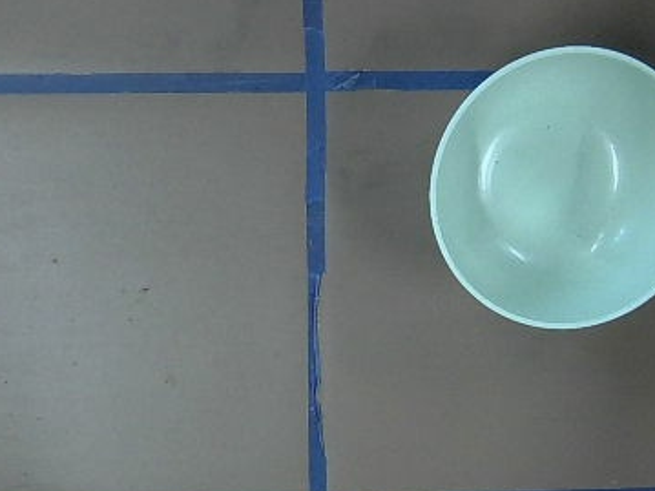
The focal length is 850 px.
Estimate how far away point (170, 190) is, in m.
0.454
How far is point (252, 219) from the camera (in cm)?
46.0
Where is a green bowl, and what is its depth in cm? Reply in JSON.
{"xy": [570, 176], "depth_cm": 45.7}
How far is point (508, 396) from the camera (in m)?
0.488
